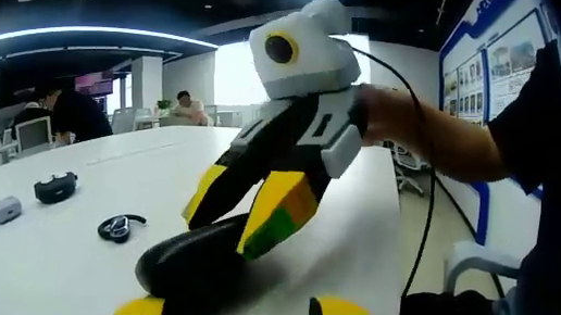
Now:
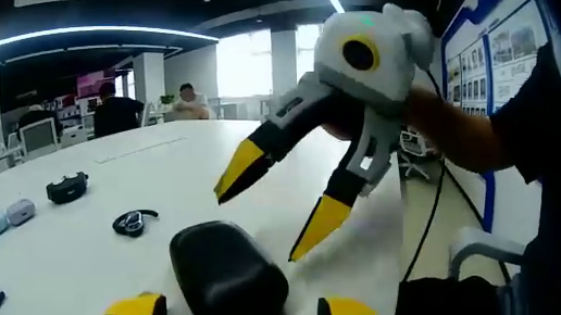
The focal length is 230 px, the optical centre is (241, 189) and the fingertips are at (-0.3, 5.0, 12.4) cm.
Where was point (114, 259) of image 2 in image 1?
[99, 263]
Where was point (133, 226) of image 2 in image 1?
[118, 232]
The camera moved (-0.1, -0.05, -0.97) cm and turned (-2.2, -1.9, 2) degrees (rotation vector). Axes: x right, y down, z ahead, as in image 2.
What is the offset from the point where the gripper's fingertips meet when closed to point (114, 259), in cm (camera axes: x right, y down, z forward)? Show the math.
In image 1: (99, 263)
Lens distortion: too large to triangulate
Depth by eye ≈ 16.1 cm
Right of the camera ≈ -10.3 cm
Down from the camera ≈ 5.7 cm
Offset = (right, down, depth) − fingertips = (-10.3, 5.7, 16.1) − (-0.3, 5.0, 12.4) = (-10.0, 0.7, 3.7) cm
Between the fingers? no
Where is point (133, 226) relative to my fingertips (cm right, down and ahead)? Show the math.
In image 1: (118, 232)
Lens distortion: too large to triangulate
Depth by eye ≈ 19.5 cm
Right of the camera ≈ -10.0 cm
Down from the camera ≈ 3.4 cm
Offset = (right, down, depth) − fingertips = (-10.0, 3.4, 19.5) − (-0.3, 5.0, 12.4) = (-9.7, -1.6, 7.1) cm
Between the fingers? no
